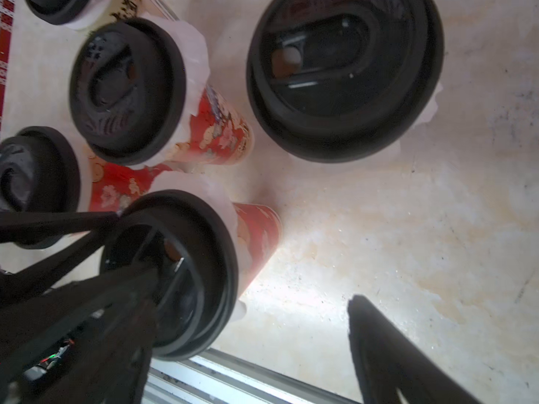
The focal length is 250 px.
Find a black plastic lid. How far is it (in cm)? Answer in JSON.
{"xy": [171, 233], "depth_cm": 12.3}
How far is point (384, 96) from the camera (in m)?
0.10
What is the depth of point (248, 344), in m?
0.30
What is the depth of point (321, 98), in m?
0.11
